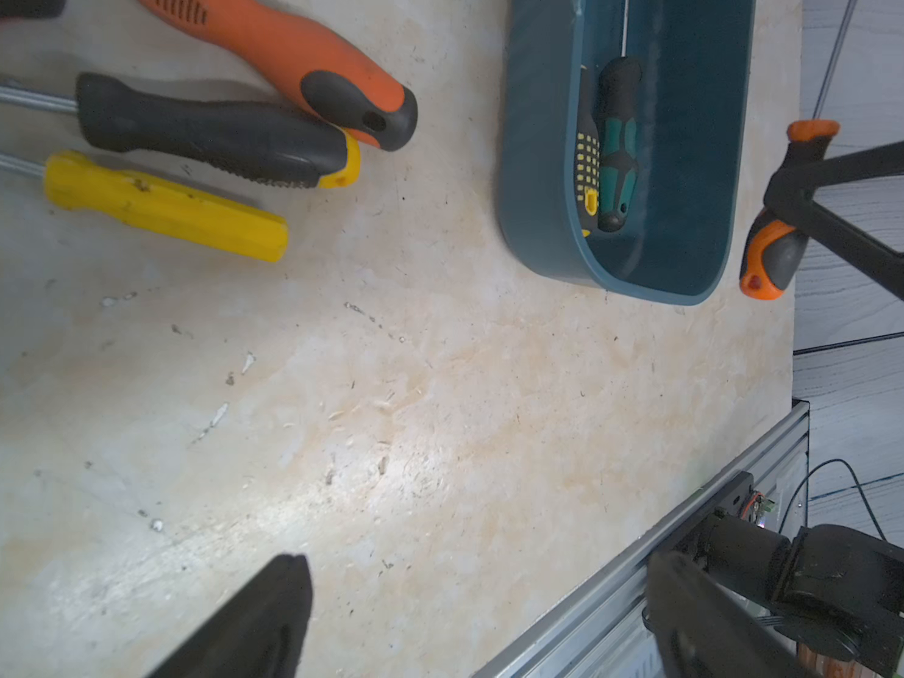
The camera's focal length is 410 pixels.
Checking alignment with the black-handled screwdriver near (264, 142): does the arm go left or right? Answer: left
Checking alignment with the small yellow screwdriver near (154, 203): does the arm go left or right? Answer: left
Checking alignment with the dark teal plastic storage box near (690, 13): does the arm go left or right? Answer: right
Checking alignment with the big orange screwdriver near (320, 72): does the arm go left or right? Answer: left
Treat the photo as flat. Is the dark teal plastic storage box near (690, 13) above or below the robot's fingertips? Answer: above
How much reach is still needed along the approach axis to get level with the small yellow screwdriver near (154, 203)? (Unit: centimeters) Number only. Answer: 7
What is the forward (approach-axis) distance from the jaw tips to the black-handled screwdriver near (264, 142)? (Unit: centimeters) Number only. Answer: 9
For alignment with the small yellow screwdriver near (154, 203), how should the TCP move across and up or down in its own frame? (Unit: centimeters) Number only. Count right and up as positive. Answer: [-10, 6]
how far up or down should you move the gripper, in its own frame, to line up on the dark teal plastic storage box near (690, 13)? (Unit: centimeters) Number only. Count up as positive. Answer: 14
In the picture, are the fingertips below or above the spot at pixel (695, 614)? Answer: above
